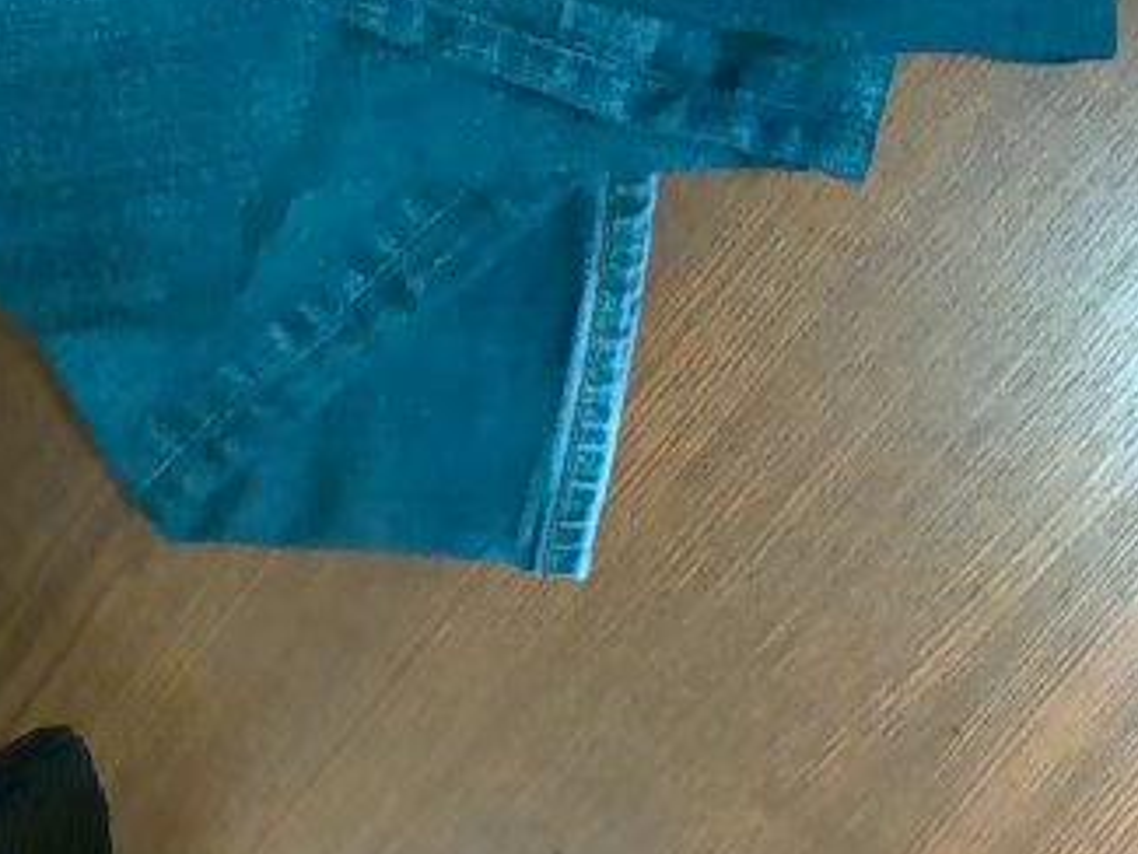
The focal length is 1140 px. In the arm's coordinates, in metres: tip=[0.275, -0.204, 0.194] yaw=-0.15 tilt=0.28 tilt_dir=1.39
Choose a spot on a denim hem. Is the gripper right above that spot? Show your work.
Denim hem: at (590, 432)
Going straight down, the gripper lands at: (642, 397)
Offset right in the picture ≈ -0.013 m
Offset up in the picture ≈ -0.007 m
Picture right, in the arm's axes = (cos(yaw), sin(yaw)) = (cos(-0.15), sin(-0.15)) = (0.989, -0.149)
Picture up, in the arm's axes = (-sin(yaw), cos(yaw)) = (0.149, 0.989)
Move = offset right × picture right + offset up × picture up = -0.013 × (0.989, -0.149) + (-0.007) × (0.149, 0.989) = (-0.014, -0.005) m
New position = tip + move = (0.275, -0.204) + (-0.014, -0.005) = (0.261, -0.209) m
Distance to move = √((-0.014)² + (-0.005)²) = 0.015 m
Lined up (within 0.02 m)? 0.015 < 0.02, so yes
